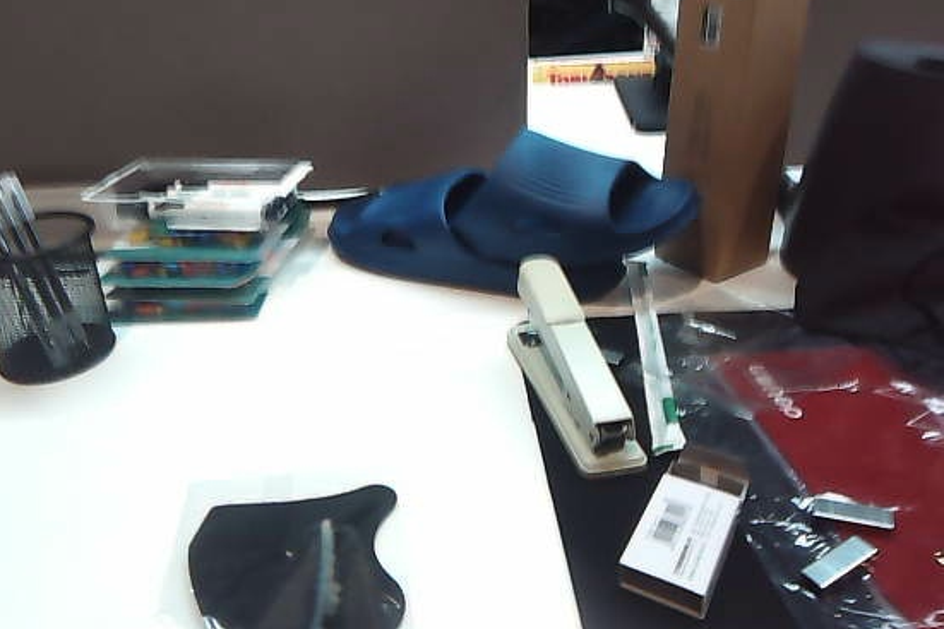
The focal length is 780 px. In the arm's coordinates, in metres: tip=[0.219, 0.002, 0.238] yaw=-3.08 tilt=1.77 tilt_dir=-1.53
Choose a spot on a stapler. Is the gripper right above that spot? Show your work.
Stapler: at (557, 353)
Going straight down, the gripper lands: below the image
Offset right in the image ≈ 0.083 m
Offset up in the image ≈ 0.346 m
Image right, in the arm's axes = (cos(yaw), sin(yaw)) = (cos(-3.08), sin(-3.08)) = (-0.998, -0.062)
Image up, in the arm's axes = (-sin(yaw), cos(yaw)) = (0.062, -0.998)
Move = offset right * image right + offset up * image up = 0.083 * (-0.998, -0.062) + 0.346 * (0.062, -0.998) = (-0.061, -0.350) m
Goal = tip + move = (0.219, 0.002) + (-0.061, -0.350) = (0.158, -0.348) m
Distance to move = sqrt((-0.061)^2 + (-0.350)^2) = 0.355 m
Lined up (within 0.02 m)? 0.355 >= 0.02, so no
